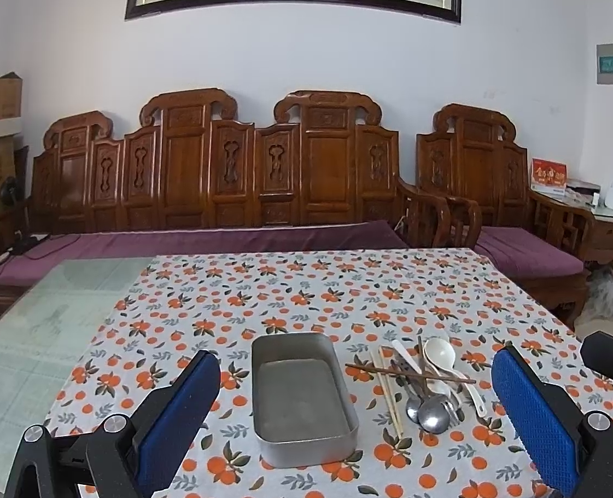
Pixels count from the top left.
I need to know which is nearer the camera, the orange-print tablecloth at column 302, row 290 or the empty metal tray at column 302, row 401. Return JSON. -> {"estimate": "empty metal tray"}
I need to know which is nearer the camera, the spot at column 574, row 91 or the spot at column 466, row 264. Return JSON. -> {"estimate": "spot at column 466, row 264"}
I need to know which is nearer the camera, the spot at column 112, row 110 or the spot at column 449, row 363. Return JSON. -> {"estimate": "spot at column 449, row 363"}
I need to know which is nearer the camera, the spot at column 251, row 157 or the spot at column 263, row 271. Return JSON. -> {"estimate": "spot at column 263, row 271"}
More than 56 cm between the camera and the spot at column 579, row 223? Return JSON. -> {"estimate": true}
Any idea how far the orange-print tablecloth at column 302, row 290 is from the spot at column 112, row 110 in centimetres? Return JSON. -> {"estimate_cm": 155.6}
